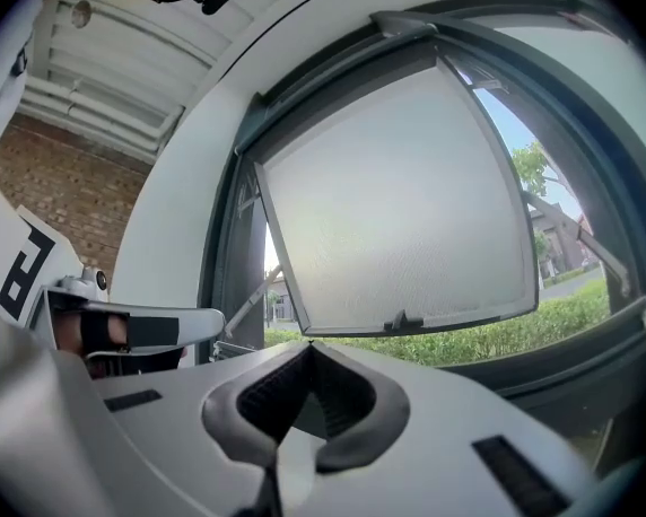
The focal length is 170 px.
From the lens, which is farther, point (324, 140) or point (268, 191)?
point (268, 191)

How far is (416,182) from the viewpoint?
42.6 cm

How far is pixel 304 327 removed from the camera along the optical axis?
658mm

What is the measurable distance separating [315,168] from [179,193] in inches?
18.79

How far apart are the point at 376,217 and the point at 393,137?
0.252 meters

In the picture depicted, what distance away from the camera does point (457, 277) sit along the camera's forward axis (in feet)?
1.329

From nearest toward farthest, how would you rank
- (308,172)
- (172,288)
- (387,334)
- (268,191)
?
(172,288)
(387,334)
(308,172)
(268,191)

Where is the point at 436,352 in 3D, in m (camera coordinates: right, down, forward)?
(0.683, 0.562, 0.849)

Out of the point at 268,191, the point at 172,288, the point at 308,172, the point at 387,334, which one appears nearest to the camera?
the point at 172,288

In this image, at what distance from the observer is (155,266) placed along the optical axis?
34.6cm

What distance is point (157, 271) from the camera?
1.146ft

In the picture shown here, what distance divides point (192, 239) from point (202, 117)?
59.7 centimetres

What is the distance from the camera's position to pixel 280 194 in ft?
2.145

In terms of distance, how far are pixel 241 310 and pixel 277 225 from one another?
35.8cm

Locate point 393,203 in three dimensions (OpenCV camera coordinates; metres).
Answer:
(0.206, -0.158, 0.466)

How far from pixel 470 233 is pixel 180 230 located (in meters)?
0.832

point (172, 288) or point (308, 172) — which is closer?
point (172, 288)

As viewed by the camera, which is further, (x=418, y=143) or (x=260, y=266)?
(x=260, y=266)

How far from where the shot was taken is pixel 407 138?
41.0 centimetres

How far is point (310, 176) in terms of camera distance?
1.901ft

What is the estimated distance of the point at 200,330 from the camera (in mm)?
101

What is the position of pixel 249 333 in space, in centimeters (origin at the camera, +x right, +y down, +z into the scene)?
(-24.1, 24.9, 50.6)

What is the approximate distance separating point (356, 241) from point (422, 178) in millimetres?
269
